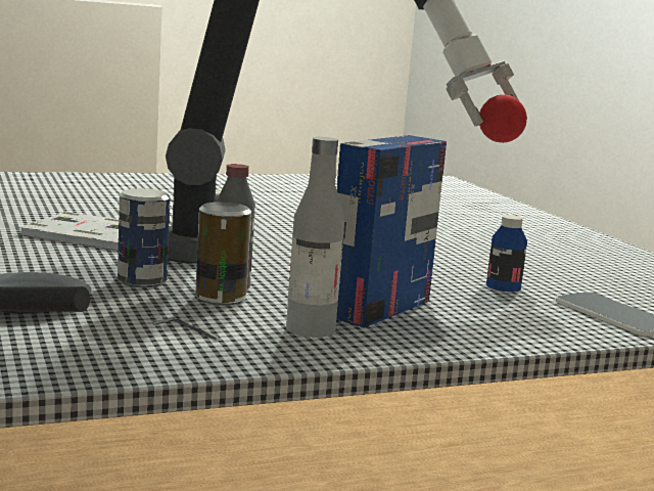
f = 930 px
Query: Tell me how far it is between the phone at (617, 314) and the can at (223, 253).
Result: Roughly 54cm
Query: Report the depth value at the spot at (452, 194).
Result: Roughly 208cm
Query: What's the spatial distance between the spot at (238, 232) and the hex key at (187, 325)?
Result: Roughly 14cm
Query: Range to the hex key at (187, 325)?
Result: Roughly 110cm
Query: How far is the spot at (452, 194) located from the spot at (233, 433)?
Result: Roughly 98cm
Query: Q: distance between the spot at (217, 444) and the spot at (481, 68)?
Result: Roughly 148cm
Query: Say the depth of the can at (223, 253).
Result: Roughly 117cm
Query: Depth to the phone at (617, 314), please.
Result: Roughly 126cm
